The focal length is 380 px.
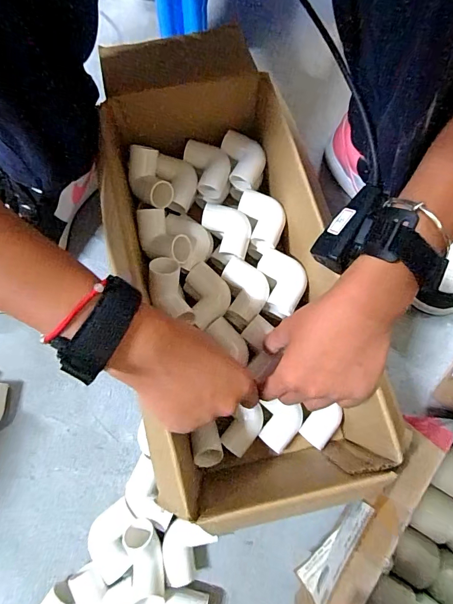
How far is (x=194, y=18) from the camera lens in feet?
1.550

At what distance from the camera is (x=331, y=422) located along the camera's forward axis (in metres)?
0.392

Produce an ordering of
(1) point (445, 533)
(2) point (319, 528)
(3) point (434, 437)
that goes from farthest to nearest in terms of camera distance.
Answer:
1. (2) point (319, 528)
2. (1) point (445, 533)
3. (3) point (434, 437)

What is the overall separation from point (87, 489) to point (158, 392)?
0.226 metres

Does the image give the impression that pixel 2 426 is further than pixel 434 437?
Yes

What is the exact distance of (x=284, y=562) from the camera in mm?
391

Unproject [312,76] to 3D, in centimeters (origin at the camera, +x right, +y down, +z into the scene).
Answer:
(12.0, -31.6, 52.4)

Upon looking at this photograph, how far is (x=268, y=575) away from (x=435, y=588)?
0.152 metres

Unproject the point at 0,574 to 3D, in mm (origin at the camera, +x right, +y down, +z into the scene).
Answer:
(-227, 273, 394)

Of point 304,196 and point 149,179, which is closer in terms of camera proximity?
point 304,196

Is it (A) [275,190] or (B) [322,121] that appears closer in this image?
(A) [275,190]

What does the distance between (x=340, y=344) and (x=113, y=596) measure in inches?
12.64

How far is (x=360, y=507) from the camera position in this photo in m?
0.355

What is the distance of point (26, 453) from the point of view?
1.382 feet

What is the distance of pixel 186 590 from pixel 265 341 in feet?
0.816

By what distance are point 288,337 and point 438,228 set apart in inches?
5.41

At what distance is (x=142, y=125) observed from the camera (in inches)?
15.60

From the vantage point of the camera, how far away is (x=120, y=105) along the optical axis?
14.52 inches

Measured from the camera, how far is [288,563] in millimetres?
390

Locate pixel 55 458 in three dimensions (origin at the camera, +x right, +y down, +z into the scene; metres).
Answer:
(-0.184, 0.168, 0.419)

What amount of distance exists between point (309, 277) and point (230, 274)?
8.2cm

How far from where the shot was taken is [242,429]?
38.6cm

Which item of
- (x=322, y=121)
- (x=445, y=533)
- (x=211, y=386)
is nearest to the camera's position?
(x=211, y=386)
